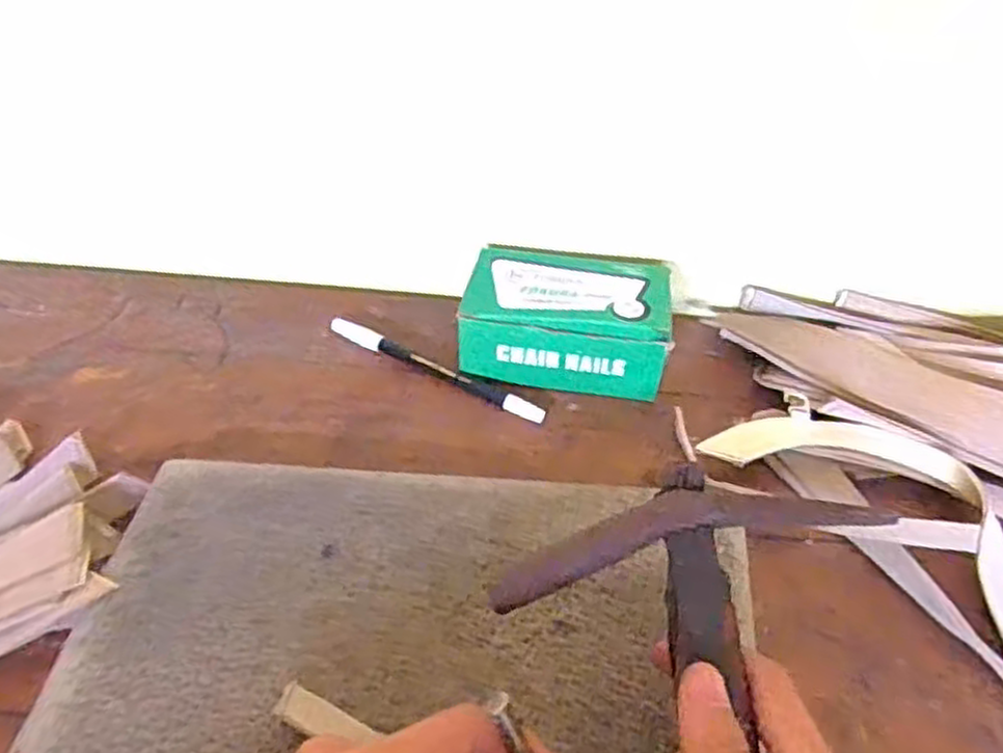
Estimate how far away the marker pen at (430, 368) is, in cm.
45.8
